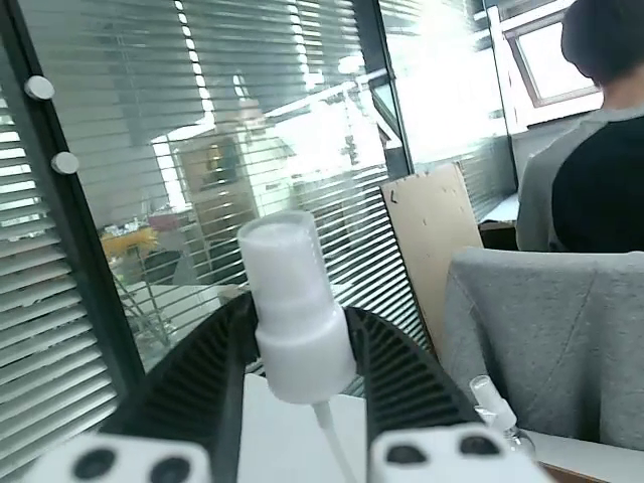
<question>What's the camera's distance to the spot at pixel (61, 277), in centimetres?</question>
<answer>70.6 cm</answer>
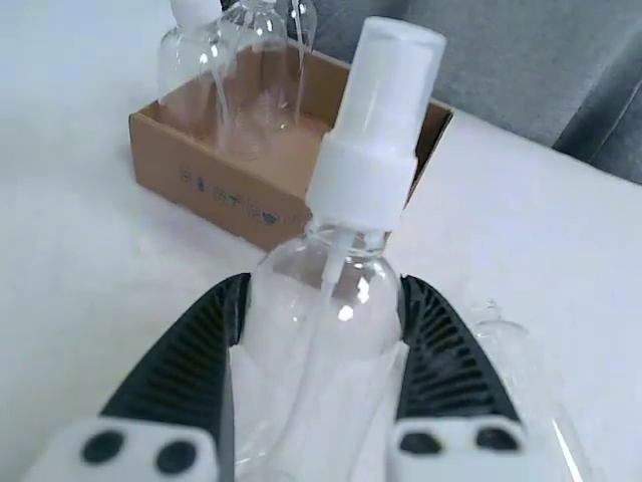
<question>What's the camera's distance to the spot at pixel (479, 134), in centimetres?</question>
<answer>46.4 cm</answer>
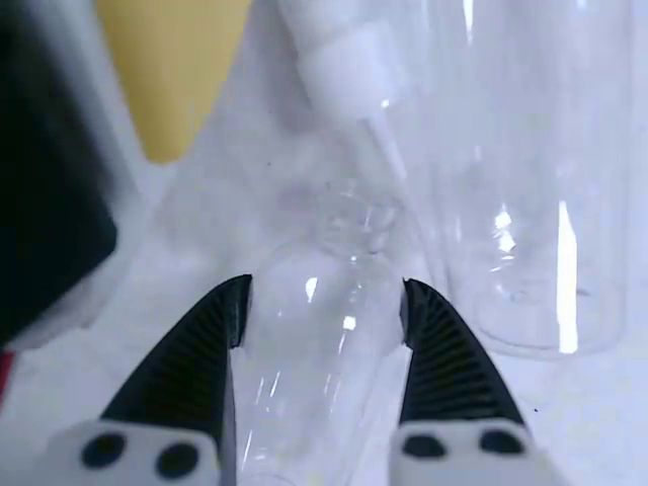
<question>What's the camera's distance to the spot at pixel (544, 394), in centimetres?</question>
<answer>14.8 cm</answer>
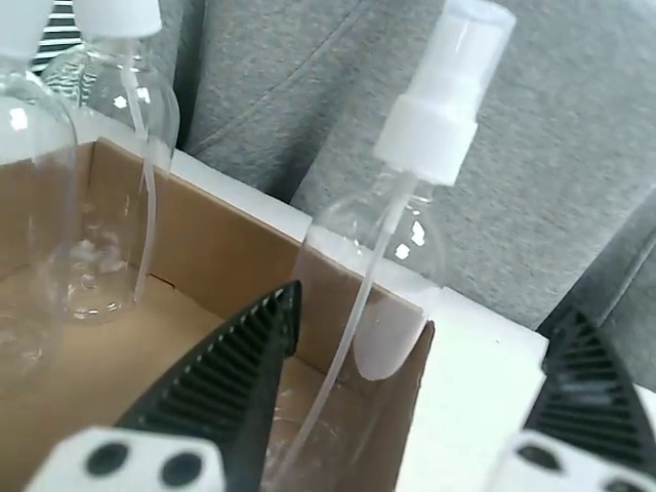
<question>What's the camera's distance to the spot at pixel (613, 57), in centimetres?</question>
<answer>23.2 cm</answer>
